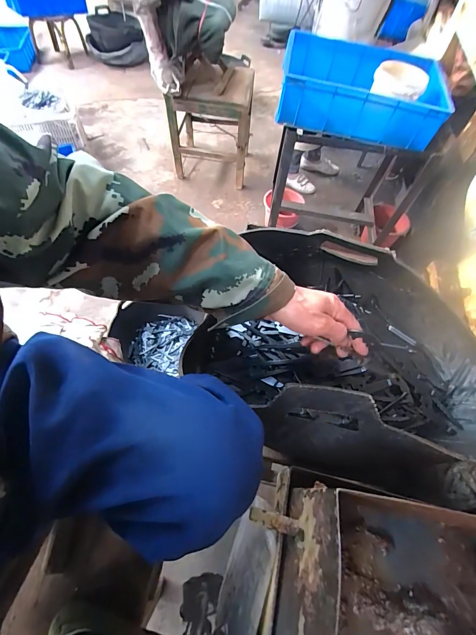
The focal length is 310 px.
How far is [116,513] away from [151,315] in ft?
3.462

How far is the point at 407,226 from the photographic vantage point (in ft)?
5.120

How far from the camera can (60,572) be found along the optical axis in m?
0.553

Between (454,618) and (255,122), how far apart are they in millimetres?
2800

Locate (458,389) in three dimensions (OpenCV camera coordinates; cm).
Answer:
(33.7, 11.0, 47.4)

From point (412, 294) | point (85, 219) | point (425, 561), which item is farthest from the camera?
point (412, 294)

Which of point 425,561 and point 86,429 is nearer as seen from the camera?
point 86,429

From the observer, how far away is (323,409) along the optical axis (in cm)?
36.8

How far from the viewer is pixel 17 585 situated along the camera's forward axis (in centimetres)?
36.1

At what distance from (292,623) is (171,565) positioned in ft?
2.892

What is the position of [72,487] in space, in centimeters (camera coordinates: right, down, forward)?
(-13.1, 13.4, 24.6)

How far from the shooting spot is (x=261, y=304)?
34.3 cm

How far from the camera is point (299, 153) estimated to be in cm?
184.4

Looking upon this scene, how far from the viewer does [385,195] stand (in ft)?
6.439

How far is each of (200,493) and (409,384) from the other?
371 mm

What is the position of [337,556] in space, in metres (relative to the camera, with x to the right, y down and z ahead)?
(0.083, 0.201, 0.260)

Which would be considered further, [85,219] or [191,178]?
[191,178]

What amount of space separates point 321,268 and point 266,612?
1.605 feet

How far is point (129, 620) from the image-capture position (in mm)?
517

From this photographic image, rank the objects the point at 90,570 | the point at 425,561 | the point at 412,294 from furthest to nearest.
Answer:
the point at 90,570, the point at 412,294, the point at 425,561

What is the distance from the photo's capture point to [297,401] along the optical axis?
356mm

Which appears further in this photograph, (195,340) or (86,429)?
(195,340)

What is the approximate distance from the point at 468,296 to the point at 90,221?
2.134 ft
